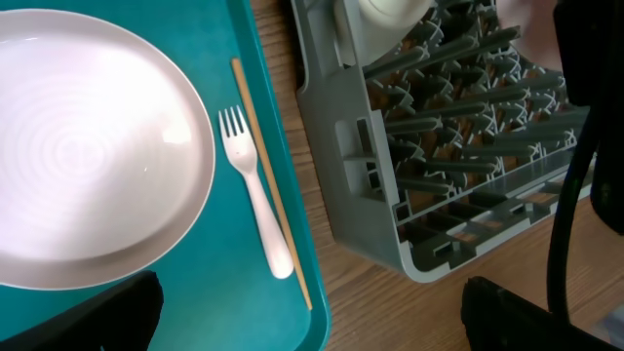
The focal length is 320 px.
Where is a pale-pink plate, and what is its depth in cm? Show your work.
Pixel: (89, 146)
Opposite edges: (107, 22), (107, 282)
Span in pixels = 282 - 22 = 260 px
Actual span ~ 18.4 cm
Depth = focal length * actual span / span in pixels = 320 * 18.4 / 260 = 22.6 cm
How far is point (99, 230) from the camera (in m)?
0.233
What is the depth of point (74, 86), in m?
0.222
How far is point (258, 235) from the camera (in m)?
0.284
